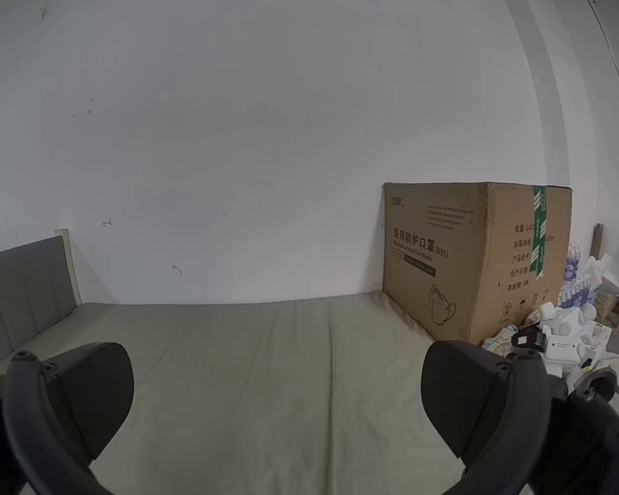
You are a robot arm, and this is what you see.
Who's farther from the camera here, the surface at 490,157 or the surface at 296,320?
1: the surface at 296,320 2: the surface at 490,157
2
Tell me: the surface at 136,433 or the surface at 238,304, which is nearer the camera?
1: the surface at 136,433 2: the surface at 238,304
1
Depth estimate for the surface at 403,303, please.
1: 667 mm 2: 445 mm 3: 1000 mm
3
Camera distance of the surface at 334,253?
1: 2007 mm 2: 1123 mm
2
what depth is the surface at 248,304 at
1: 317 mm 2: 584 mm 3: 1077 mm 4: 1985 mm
3
